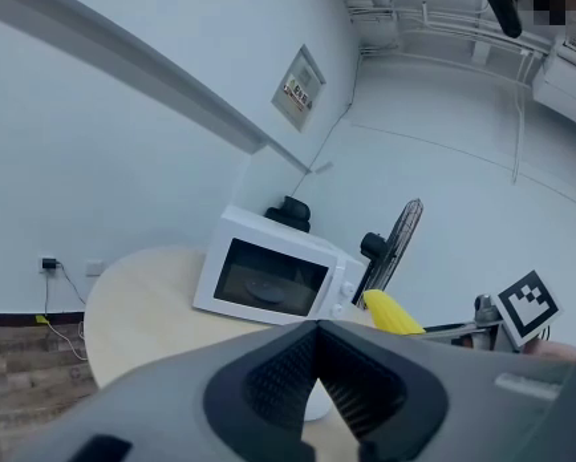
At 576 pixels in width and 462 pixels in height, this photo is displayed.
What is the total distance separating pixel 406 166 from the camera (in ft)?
4.990

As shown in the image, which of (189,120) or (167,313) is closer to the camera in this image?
(167,313)

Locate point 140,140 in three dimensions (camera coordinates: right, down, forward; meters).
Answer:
(-0.762, -0.452, 0.859)

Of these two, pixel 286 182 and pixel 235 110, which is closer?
pixel 235 110

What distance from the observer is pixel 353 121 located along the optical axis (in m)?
1.812

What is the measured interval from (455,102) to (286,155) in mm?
1689

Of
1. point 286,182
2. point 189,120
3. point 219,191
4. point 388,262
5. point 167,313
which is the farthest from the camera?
point 286,182

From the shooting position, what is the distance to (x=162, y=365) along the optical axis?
0.065 meters

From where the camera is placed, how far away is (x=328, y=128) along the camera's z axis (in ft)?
6.020

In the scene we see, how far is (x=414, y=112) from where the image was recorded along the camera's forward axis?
4.910 ft

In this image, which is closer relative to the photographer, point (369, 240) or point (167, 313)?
point (167, 313)

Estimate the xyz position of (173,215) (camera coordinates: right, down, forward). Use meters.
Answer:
(-0.717, -0.092, 1.179)

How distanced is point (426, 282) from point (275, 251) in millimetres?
1490

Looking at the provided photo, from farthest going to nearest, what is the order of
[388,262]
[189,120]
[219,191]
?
1. [219,191]
2. [388,262]
3. [189,120]

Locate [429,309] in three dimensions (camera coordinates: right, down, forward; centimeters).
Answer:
(113.4, 65.8, 134.2)

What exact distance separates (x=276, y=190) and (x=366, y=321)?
1263mm

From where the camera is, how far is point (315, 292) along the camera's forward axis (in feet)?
1.813

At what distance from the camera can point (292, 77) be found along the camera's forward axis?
127.6 cm

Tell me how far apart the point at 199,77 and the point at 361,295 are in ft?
5.175

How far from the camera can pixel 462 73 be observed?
1216 millimetres

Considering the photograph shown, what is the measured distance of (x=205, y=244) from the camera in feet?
4.775

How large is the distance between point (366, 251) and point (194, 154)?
1.224 meters

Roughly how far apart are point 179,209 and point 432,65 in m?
2.640
